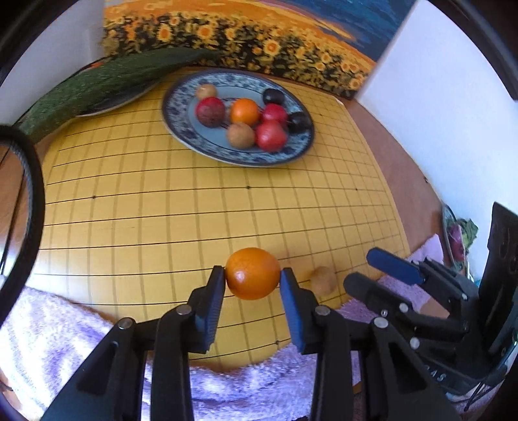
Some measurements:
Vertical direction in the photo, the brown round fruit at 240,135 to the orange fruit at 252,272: down.
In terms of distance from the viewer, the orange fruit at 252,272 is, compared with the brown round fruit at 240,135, closer.
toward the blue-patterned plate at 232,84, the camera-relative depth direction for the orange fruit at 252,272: farther
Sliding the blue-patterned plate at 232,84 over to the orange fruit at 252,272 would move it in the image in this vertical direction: down.
